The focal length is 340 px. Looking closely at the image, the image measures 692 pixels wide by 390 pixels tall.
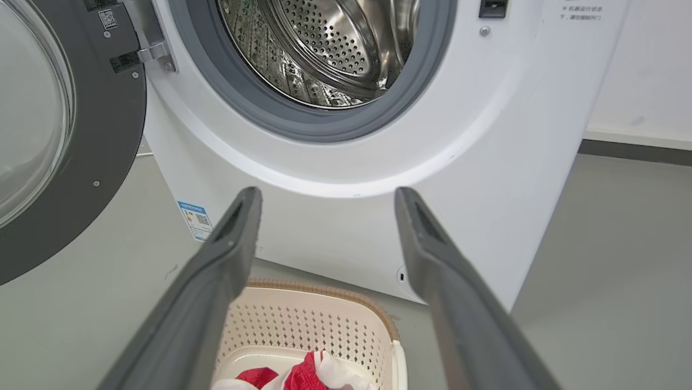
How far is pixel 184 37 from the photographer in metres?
0.42

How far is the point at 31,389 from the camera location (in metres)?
0.52

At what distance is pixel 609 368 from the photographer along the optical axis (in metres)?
0.52

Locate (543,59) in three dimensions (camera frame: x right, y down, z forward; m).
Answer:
(0.169, -0.117, 0.298)

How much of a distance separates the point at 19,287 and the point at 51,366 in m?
0.26

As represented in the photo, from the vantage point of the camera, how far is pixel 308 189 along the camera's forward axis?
49.8 centimetres

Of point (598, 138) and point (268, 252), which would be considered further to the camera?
point (598, 138)

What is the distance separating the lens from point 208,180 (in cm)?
55.8

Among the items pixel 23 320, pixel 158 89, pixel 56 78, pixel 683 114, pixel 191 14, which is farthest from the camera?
pixel 683 114

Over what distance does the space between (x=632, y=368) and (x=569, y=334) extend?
0.09 metres

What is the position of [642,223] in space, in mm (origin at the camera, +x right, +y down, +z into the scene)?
(606, 58, 727)

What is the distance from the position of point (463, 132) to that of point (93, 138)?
0.44 meters

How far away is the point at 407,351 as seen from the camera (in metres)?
0.55

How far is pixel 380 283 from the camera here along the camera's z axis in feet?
1.91

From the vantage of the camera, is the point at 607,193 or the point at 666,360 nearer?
the point at 666,360

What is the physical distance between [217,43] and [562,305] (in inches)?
27.01

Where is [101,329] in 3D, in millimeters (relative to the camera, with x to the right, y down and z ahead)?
(-452, 249, 600)

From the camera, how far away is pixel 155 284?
67.2 cm

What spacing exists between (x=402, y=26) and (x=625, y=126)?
60.1 centimetres

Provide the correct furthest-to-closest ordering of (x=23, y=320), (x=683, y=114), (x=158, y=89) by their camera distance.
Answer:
1. (x=683, y=114)
2. (x=23, y=320)
3. (x=158, y=89)

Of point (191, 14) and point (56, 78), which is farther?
point (191, 14)

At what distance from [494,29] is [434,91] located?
0.262 feet

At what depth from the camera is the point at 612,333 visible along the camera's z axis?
561mm
